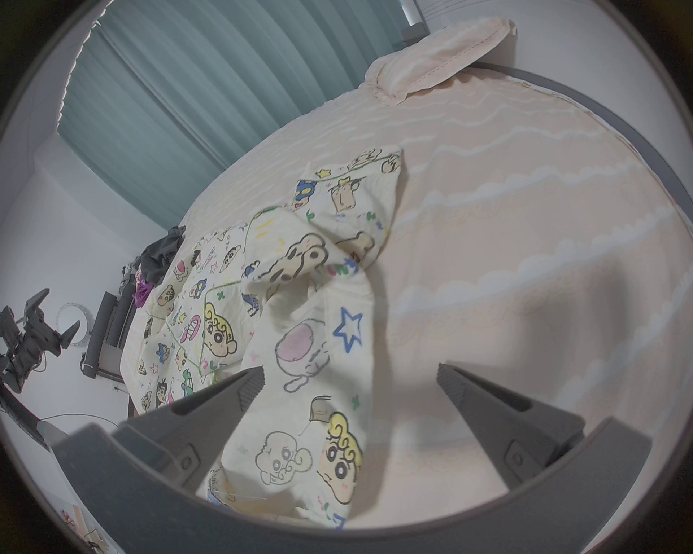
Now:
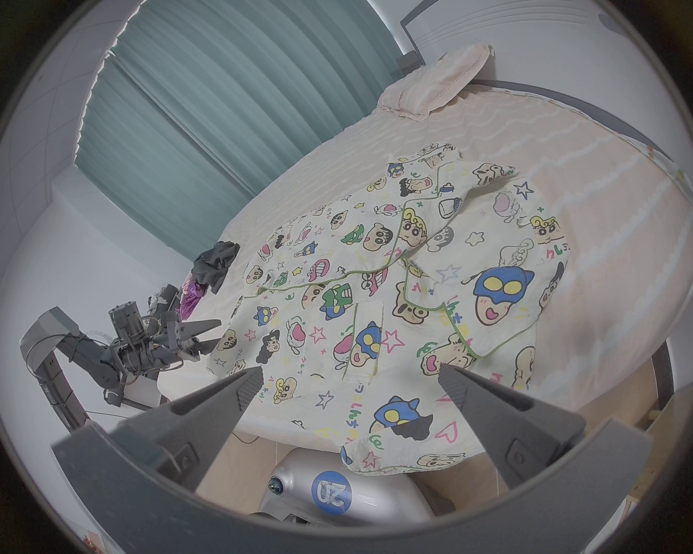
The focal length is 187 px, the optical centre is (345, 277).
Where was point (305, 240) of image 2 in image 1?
[204, 273]
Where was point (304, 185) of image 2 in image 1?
[248, 177]
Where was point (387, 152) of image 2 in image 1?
[326, 150]
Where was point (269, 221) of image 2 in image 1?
[209, 218]
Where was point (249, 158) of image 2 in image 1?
[224, 129]
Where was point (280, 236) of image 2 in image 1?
[197, 251]
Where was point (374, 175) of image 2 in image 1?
[290, 190]
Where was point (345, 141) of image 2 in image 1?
[312, 122]
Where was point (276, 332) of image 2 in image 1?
[163, 382]
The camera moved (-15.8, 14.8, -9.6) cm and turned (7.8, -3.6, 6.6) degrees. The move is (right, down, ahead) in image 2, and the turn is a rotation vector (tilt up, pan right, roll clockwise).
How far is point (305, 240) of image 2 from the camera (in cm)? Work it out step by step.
Same point in image 1: (204, 273)
Lens distortion: too large to triangulate
Depth ≈ 41.3 cm
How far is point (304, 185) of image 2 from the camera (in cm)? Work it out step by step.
Same point in image 1: (248, 177)
Lens distortion: too large to triangulate
Depth ≈ 69.6 cm
